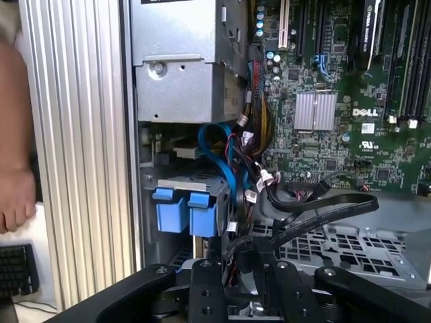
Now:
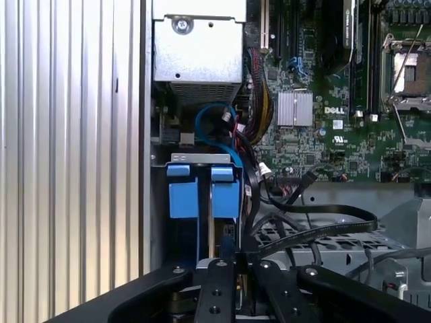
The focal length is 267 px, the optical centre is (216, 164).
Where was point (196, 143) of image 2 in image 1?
[197, 157]
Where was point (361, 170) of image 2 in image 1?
[393, 180]
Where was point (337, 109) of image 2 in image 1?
[369, 111]
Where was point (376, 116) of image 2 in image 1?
[415, 122]
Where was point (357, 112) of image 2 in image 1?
[390, 117]
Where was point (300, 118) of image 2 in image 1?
[319, 122]
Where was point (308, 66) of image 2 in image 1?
[336, 61]
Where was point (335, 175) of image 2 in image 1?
[358, 184]
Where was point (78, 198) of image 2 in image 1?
[123, 183]
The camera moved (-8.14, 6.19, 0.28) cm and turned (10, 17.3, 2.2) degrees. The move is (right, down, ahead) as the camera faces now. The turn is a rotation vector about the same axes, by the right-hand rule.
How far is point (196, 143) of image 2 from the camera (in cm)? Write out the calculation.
Match in image 1: (197, 157)
Lens distortion: small
With the camera's turn undone = (197, 157) rotated by (-10, -17.3, -2.2) degrees = (111, 208)
Shift in x = 111 − 196 = -85 px
Pixels from centre = 111 − 216 = -105 px
Depth = (focal length × move right − pixels from centre × move ahead) ÷ shift = (267 × (-8.14) − (-105) × 0.28) ÷ (-85) = (-2173.38 − (-29.4)) ÷ (-85) = -2143.98 ÷ (-85) = 25.2 cm
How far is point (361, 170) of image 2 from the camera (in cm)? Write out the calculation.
Match in image 1: (393, 180)
Lens distortion: small
With the camera's turn undone = (393, 180) rotated by (-10, -17.3, -2.2) degrees = (297, 218)
Shift in x = 297 − 361 = -64 px
Pixels from centre = 297 − 216 = 81 px
Depth = (focal length × move right − pixels from centre × move ahead) ÷ shift = (267 × (-8.14) − 81 × 0.28) ÷ (-64) = (-2173.38 − 22.68) ÷ (-64) = -2196.06 ÷ (-64) = 34.3 cm
